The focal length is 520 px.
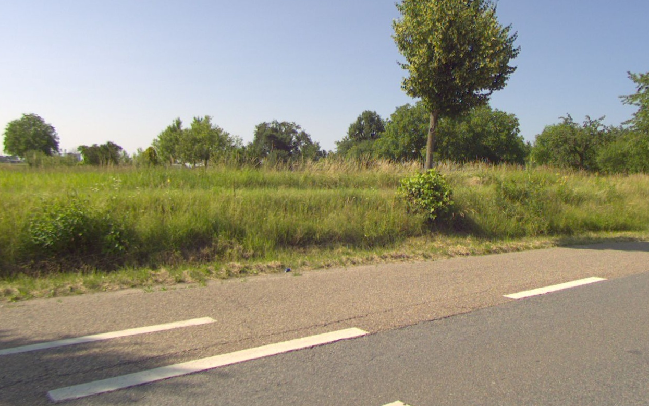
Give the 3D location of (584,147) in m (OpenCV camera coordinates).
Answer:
(28.92, -5.90, 56.59)

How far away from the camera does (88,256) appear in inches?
376

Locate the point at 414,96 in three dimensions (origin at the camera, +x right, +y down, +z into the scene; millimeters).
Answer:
(2551, -2906, 14581)

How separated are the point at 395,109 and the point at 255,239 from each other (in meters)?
63.8

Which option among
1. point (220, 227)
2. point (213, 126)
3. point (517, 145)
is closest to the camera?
point (220, 227)

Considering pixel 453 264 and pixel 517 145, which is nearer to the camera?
pixel 453 264

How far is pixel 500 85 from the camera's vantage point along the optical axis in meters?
15.2

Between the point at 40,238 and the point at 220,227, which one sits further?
the point at 220,227

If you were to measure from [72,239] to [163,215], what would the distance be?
6.75ft

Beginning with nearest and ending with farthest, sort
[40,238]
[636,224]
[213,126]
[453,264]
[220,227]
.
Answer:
[40,238] < [453,264] < [220,227] < [636,224] < [213,126]

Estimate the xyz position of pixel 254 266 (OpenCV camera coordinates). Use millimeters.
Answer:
(-1293, 1134, 9714)

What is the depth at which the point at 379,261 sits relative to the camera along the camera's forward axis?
442 inches

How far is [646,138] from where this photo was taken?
104ft

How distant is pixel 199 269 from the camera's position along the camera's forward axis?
926cm

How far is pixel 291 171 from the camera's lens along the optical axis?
778 inches

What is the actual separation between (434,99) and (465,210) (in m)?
3.67

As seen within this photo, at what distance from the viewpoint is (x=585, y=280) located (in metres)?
8.88

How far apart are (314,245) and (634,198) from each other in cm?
1802

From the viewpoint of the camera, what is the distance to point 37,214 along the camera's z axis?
9552 mm

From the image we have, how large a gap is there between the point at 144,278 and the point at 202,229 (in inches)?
103

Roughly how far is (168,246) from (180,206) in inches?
50.9

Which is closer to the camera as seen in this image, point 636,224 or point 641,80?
point 636,224

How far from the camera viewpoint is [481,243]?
47.1 ft
